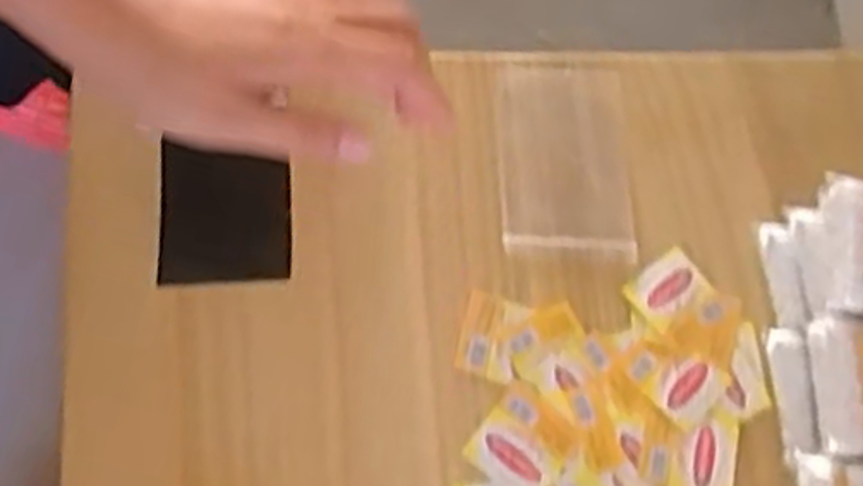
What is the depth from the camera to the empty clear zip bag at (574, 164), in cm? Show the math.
Edge pixels: (558, 63), (573, 259)
Physical size across the view ≈ 10.0 cm
Apparent size = √((573 - 558)² + (259 - 63)²) = 197 px
Focal length ≈ 1090 px
Depth = focal length × physical size / apparent size = 1090 × 10.0 / 197 = 55.3 cm
